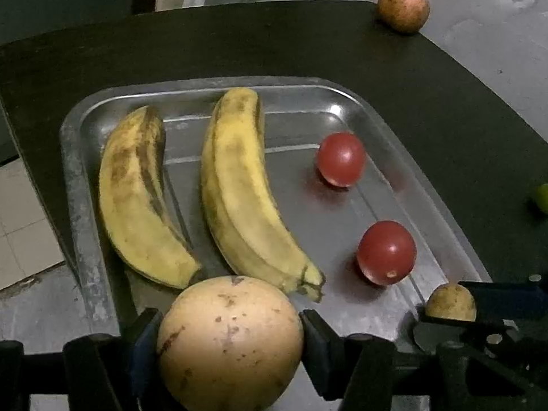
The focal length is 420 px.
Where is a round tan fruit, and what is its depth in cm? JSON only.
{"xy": [230, 343], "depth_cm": 12.4}
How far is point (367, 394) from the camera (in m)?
0.078
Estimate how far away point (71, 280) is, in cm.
95.6
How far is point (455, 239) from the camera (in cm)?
22.0
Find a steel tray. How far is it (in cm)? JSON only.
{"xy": [305, 109], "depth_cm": 28.2}
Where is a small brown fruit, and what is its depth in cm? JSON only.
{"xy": [403, 9], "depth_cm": 40.7}
